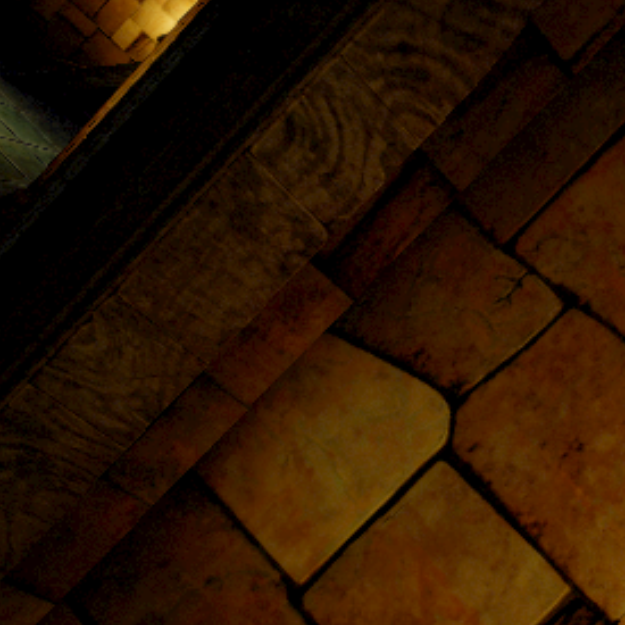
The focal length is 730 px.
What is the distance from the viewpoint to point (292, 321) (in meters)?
2.26

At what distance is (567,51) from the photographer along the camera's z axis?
2067 mm

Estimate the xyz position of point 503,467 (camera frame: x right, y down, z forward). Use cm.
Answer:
(58, 47, 217)

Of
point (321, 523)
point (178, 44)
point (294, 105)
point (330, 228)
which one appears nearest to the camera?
point (294, 105)

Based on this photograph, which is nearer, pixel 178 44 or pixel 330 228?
pixel 330 228

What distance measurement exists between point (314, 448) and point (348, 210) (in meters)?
0.77

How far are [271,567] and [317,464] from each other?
0.36 meters

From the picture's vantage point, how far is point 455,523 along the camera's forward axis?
2202 mm

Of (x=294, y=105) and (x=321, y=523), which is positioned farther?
(x=321, y=523)

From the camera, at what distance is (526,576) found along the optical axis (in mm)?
2126

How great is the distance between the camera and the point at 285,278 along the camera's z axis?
213 centimetres

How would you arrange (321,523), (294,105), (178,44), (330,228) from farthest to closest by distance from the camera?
(178,44) > (321,523) > (330,228) > (294,105)

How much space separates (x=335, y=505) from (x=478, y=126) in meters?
1.25

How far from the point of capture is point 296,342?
2294 millimetres

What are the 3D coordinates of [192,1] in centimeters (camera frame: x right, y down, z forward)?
(-261, -694, 1632)

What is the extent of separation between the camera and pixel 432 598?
2.21m

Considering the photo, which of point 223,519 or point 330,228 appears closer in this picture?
point 330,228

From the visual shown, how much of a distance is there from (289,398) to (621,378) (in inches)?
40.0

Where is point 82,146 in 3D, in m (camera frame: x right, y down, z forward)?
(-1.67, -1.24, 5.54)

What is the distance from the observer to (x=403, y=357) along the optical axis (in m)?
2.25

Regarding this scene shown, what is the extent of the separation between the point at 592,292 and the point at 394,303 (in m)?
0.60

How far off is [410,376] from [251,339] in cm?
50

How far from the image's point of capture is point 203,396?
2.32 m
